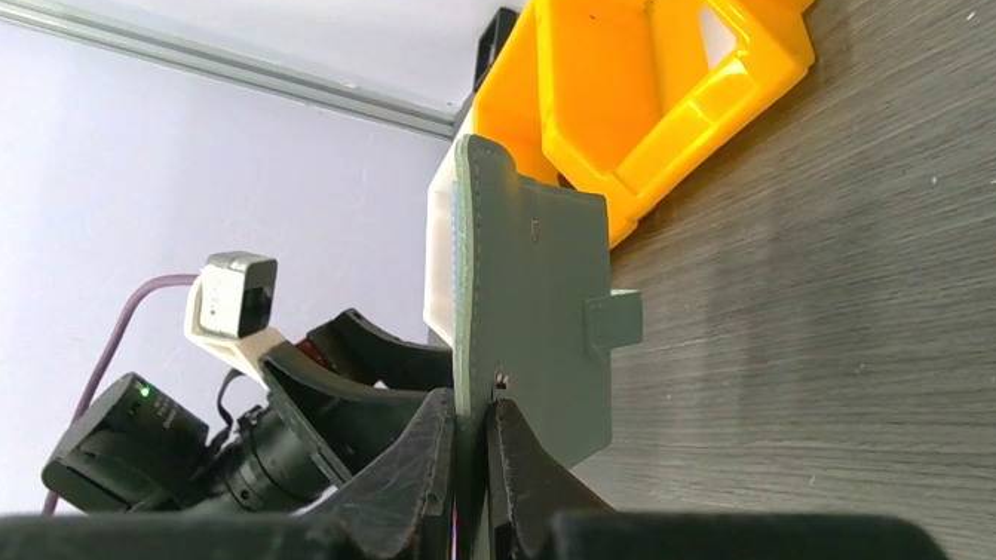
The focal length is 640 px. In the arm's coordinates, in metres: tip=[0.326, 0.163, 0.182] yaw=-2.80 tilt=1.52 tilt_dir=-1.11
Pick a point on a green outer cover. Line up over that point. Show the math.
Green outer cover: at (545, 320)
Going straight down, the gripper lands at: (961, 494)
Offset right in the image ≈ 0.002 m
Offset up in the image ≈ 0.028 m
Image right, in the arm's axes = (cos(yaw), sin(yaw)) = (cos(-2.80), sin(-2.80)) = (-0.942, -0.335)
Image up, in the arm's axes = (-sin(yaw), cos(yaw)) = (0.335, -0.942)
Move = offset right × image right + offset up × image up = 0.002 × (-0.942, -0.335) + 0.028 × (0.335, -0.942) = (0.007, -0.027) m
Goal = tip + move = (0.326, 0.163) + (0.007, -0.027) = (0.333, 0.136) m
Distance to move = √(0.007² + (-0.027)²) = 0.028 m
Lined up to begin with (within 0.02 m)? 0.028 ≥ 0.02, so no
